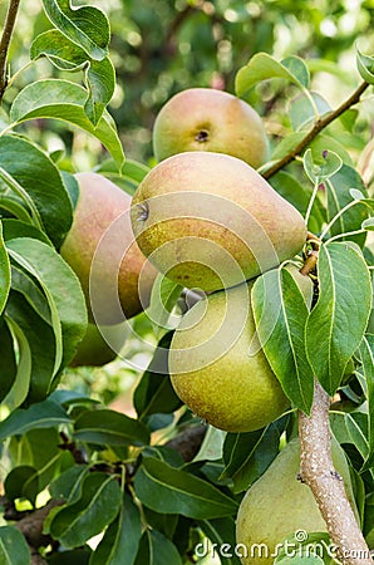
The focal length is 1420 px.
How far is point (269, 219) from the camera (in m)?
0.716
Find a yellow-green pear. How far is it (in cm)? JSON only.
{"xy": [213, 221], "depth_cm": 70.5}
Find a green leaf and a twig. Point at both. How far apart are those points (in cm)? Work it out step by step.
Green leaf: at (284, 333), depth ≈ 69.8 cm
Twig: at (316, 131), depth ≈ 90.8 cm
Difference in the image plane ≈ 12.7 cm
Depth difference = 90.8 - 69.8 = 21.0 cm
Distance = √(difference in the image plane² + depth difference²) = √(12.7² + 21.0²) = 24.5 cm
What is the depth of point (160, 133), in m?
0.947
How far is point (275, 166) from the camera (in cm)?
91.8
